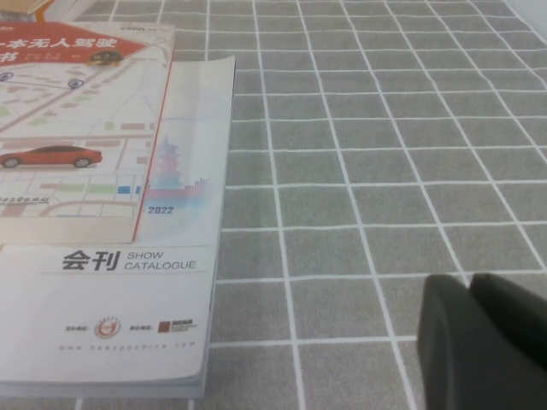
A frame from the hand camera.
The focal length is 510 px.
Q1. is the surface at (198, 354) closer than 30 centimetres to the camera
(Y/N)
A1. Y.

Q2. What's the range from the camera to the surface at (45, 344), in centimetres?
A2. I'd say 22.2 centimetres.

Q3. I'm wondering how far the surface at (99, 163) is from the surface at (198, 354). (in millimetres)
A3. Somewhere around 139 millimetres.

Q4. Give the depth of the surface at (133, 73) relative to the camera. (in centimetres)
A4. 38.1 centimetres from the camera.

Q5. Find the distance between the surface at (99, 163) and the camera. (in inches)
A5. Depth: 11.9 inches.

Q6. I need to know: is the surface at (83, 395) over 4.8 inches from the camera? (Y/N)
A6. Y.

